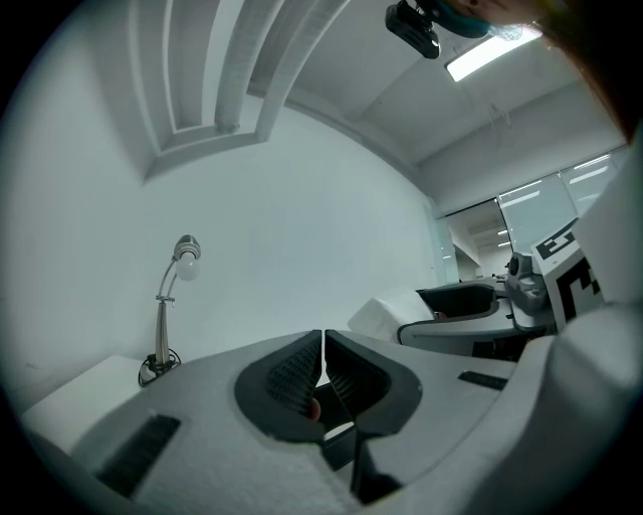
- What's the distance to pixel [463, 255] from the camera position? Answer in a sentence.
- From the lens, pixel [463, 255] is about 3778 mm away.
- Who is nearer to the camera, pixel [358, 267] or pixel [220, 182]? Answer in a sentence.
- Between pixel [358, 267] and pixel [220, 182], the lens is nearest to pixel [220, 182].
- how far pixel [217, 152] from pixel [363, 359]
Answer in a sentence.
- In the real scene, pixel [217, 152] and pixel [363, 359] are separated by 940 mm, point to point.
